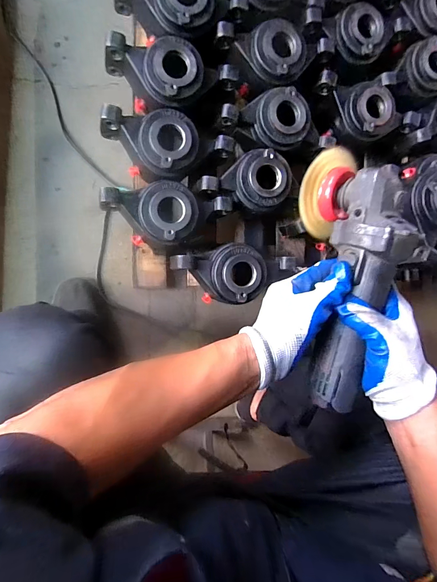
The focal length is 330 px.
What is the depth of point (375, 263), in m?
0.317
